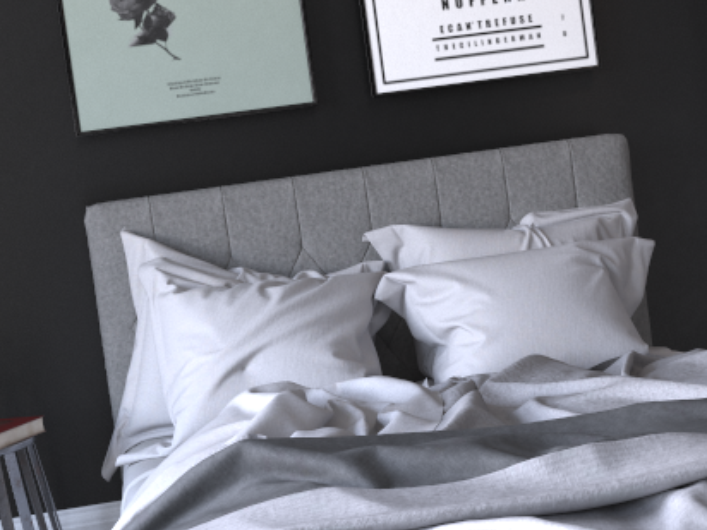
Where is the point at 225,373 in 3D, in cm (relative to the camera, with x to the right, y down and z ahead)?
(-36, 30, 423)

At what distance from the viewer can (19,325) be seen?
490 cm

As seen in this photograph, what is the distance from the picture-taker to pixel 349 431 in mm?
3404

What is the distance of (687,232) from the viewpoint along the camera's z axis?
523cm

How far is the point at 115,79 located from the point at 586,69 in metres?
1.56

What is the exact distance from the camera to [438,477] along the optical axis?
2.90m

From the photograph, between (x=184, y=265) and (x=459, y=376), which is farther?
(x=184, y=265)

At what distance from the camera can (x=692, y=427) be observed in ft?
9.98

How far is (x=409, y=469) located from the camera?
2917 millimetres

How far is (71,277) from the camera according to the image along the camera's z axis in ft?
16.1

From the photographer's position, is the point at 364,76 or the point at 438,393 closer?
the point at 438,393

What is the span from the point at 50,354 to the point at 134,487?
111 centimetres

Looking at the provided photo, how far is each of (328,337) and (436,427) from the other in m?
0.92

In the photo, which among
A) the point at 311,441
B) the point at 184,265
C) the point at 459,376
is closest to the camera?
the point at 311,441

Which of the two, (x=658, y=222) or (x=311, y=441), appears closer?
(x=311, y=441)

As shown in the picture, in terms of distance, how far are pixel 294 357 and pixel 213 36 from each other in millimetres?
1216

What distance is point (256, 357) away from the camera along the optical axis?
4268 millimetres

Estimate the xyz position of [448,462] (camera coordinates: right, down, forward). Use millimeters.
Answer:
(181, 375, 2906)

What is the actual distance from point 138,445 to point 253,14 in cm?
144

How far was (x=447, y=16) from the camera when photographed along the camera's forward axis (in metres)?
5.01

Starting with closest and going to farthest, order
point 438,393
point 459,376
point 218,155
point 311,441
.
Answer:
point 311,441, point 438,393, point 459,376, point 218,155

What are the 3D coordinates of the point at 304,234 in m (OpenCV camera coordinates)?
(-0.16, -0.10, 4.86)

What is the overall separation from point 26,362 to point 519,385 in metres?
1.84
